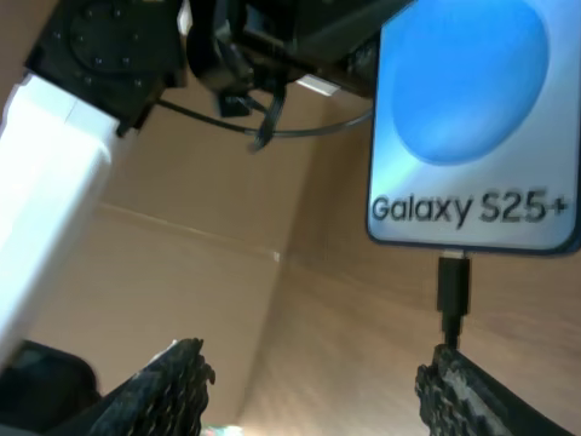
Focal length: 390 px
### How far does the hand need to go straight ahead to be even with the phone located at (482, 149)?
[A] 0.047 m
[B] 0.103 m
[A] 0.047 m

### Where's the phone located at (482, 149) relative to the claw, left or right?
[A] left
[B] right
[B] right

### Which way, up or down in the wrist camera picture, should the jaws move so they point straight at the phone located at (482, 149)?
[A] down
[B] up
[B] up

